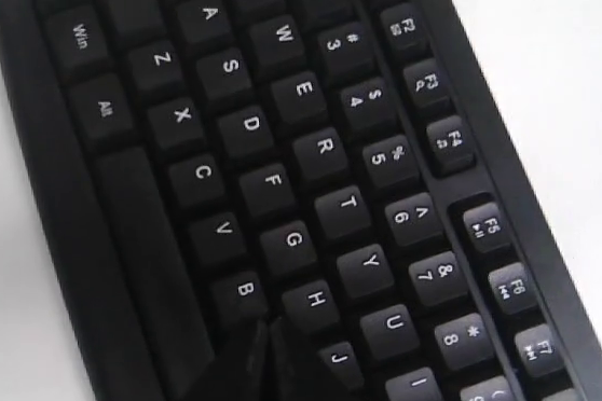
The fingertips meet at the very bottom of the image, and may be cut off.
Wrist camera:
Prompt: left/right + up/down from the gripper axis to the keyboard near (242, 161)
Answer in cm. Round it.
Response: The gripper should go 1 cm left and 4 cm up.

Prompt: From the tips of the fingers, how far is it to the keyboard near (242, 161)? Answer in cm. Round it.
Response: 7 cm in a straight line.

